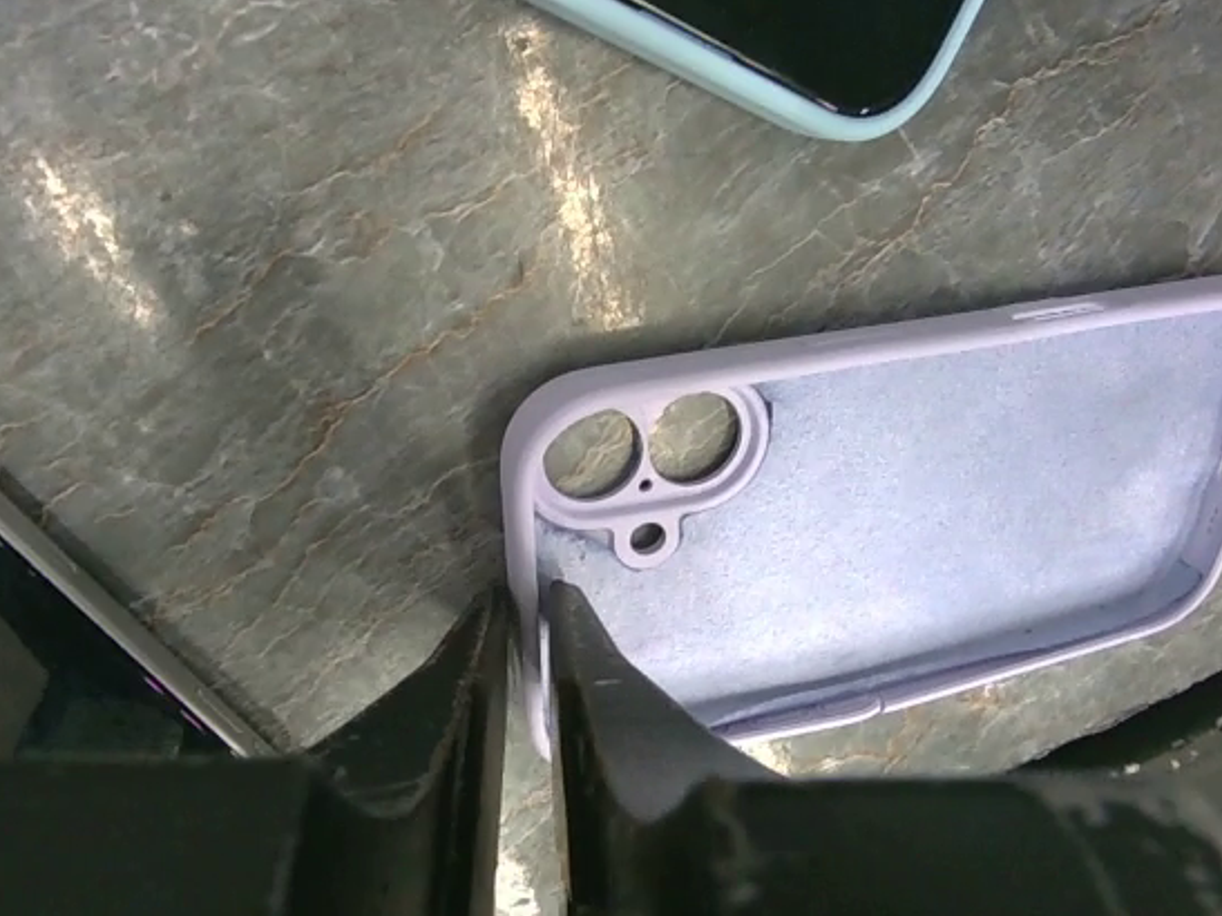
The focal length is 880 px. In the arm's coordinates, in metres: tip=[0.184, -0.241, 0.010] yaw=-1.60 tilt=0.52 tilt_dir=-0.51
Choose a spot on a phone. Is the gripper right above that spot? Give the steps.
Phone: pixel (832, 48)
Where the gripper would land: (522, 603)
Error right in the picture ≈ 0.039 m
Error up in the picture ≈ 0.085 m
Picture right, in the arm's axes = (cos(yaw), sin(yaw)) = (cos(-1.60), sin(-1.60)) = (-0.029, -1.000)
Picture up, in the arm's axes = (-sin(yaw), cos(yaw)) = (1.000, -0.029)
Move = error right × picture right + error up × picture up = 0.039 × (-0.029, -1.000) + 0.085 × (1.000, -0.029) = (0.084, -0.041) m
Goal = tip + move = (0.184, -0.241) + (0.084, -0.041) = (0.268, -0.282) m
Distance to move = √(0.084² + (-0.041)²) = 0.093 m
Lined up (within 0.02 m)? 0.093 ≥ 0.02, so no
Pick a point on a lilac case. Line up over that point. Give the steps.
Lilac case: pixel (961, 501)
Where the gripper would land: (522, 603)
Error right in the picture ≈ 0.085 m
Error up in the picture ≈ 0.009 m
Picture right, in the arm's axes = (cos(yaw), sin(yaw)) = (cos(-1.60), sin(-1.60)) = (-0.029, -1.000)
Picture up, in the arm's axes = (-sin(yaw), cos(yaw)) = (1.000, -0.029)
Move = error right × picture right + error up × picture up = 0.085 × (-0.029, -1.000) + 0.009 × (1.000, -0.029) = (0.007, -0.085) m
Goal = tip + move = (0.184, -0.241) + (0.007, -0.085) = (0.191, -0.326) m
Distance to move = √(0.007² + (-0.085)²) = 0.085 m
Already lined up (within 0.02 m)? 0.085 ≥ 0.02, so no
